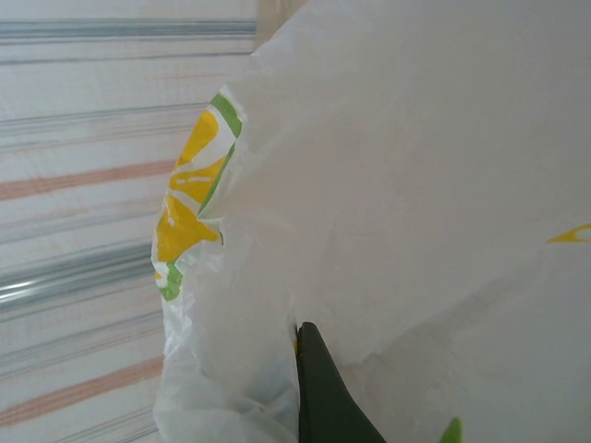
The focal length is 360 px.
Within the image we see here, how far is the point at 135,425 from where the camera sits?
705mm

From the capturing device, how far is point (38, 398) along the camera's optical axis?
0.696 metres

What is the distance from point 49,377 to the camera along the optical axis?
718mm

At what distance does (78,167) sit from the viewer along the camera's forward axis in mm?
611

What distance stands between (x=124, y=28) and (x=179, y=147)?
9.02 inches

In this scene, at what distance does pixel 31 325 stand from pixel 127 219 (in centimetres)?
30.0

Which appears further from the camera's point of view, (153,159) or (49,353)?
(49,353)

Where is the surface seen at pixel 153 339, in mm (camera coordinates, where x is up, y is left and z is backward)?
(-264, 307, -796)

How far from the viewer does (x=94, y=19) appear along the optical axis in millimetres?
434

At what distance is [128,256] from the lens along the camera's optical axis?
2.834ft

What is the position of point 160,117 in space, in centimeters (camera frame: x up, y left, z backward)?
(16.4, 21.5, -58.6)

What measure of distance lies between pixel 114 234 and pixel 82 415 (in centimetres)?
36.0

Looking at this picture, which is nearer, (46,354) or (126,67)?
(126,67)

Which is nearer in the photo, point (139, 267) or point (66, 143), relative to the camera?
point (66, 143)

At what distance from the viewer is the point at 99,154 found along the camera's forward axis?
60.4 centimetres

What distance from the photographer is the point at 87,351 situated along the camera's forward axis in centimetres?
75.5

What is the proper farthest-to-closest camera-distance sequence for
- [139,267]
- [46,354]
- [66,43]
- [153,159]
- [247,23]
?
[139,267], [46,354], [153,159], [247,23], [66,43]

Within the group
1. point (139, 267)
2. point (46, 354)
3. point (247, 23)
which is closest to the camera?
point (247, 23)

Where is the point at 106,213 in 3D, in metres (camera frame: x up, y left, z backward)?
(0.011, 0.377, -0.731)

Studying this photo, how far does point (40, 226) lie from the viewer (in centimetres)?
69.3

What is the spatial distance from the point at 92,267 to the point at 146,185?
288mm

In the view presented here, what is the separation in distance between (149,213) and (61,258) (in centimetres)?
22.8

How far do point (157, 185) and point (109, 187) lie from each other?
0.282 feet
